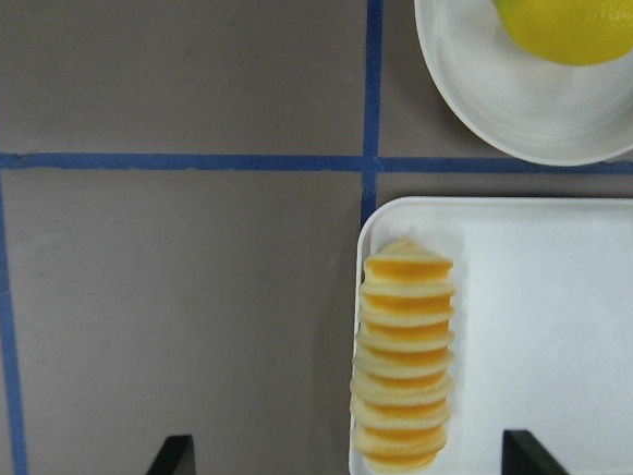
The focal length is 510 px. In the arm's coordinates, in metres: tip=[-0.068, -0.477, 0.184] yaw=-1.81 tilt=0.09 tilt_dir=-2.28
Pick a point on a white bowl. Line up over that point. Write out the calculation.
White bowl: pixel (543, 111)
Where the gripper would land: (304, 305)
Offset right in the picture ≈ 0.157 m
Offset up in the picture ≈ 0.124 m
Picture right, in the arm's axes = (cos(yaw), sin(yaw)) = (cos(-1.81), sin(-1.81)) = (-0.237, -0.972)
Picture up, in the arm's axes = (-sin(yaw), cos(yaw)) = (0.972, -0.237)
Move = offset right × picture right + offset up × picture up = 0.157 × (-0.237, -0.972) + 0.124 × (0.972, -0.237) = (0.083, -0.182) m
New position = tip + move = (-0.068, -0.477) + (0.083, -0.182) = (0.015, -0.659) m
Distance to move = √(0.083² + (-0.182)²) = 0.200 m
Already lined up (within 0.02 m)? 0.200 ≥ 0.02, so no
